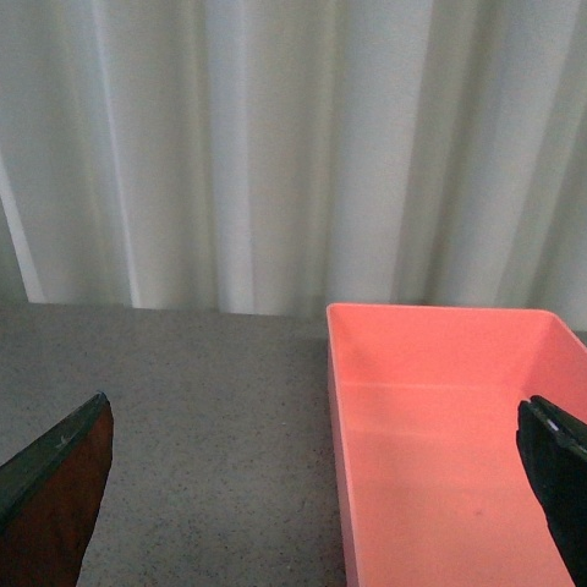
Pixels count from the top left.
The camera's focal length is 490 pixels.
**From the wrist camera, does the empty bin at x=450, y=429 show up left or right of the gripper?
a. left
b. right**
b

**How far to go forward till I'm level with the empty bin at x=450, y=429?
a. 285 millimeters
b. 144 millimeters
c. 565 millimeters
d. 73 millimeters**
a

**In camera terms, does the TCP go up or down to point at the empty bin at x=450, y=429?
a. down
b. up**
a

